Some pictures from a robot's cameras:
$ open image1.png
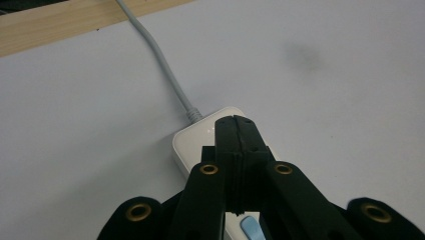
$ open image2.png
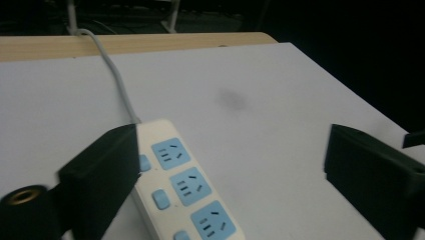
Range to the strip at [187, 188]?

21.6 centimeters

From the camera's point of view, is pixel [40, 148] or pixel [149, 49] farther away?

Pixel [149, 49]

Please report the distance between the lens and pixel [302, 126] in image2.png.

39.9 centimeters

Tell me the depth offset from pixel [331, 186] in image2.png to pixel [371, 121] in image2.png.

17.6 centimeters

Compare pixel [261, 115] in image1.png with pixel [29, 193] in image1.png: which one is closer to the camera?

Pixel [29, 193] in image1.png

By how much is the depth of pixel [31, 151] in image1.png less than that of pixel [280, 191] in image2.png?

10.4 centimeters

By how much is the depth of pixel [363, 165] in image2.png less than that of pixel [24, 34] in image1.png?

18.4 centimeters

